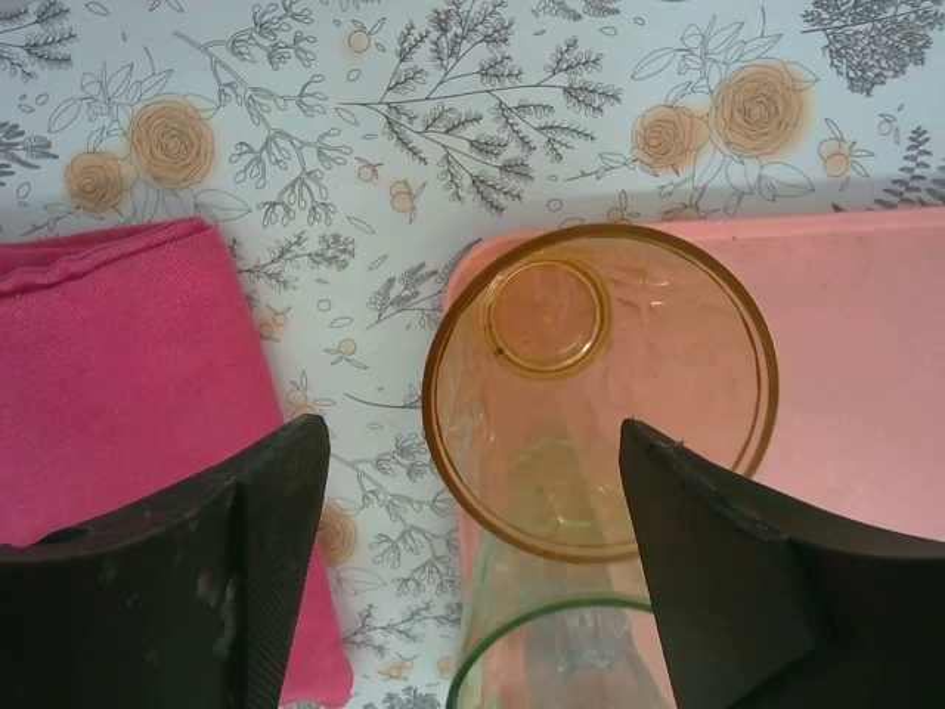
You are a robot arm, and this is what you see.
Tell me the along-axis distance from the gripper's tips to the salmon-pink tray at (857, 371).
Around 9.1 centimeters.
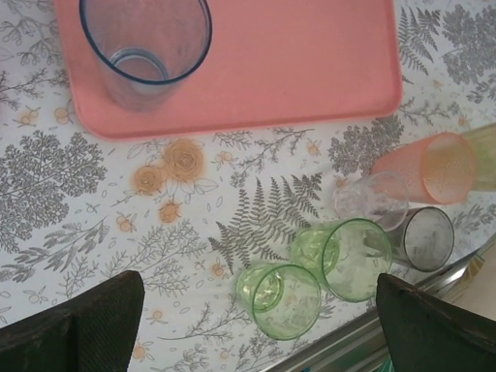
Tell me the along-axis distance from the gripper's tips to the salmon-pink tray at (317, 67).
Around 35.2 centimeters.
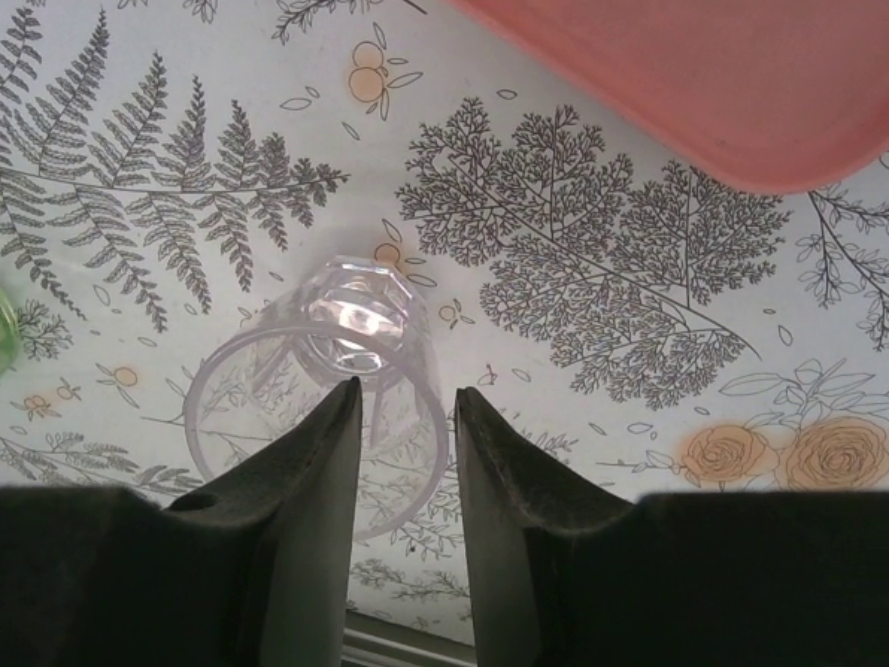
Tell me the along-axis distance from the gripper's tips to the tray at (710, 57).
Around 7.7 centimeters.
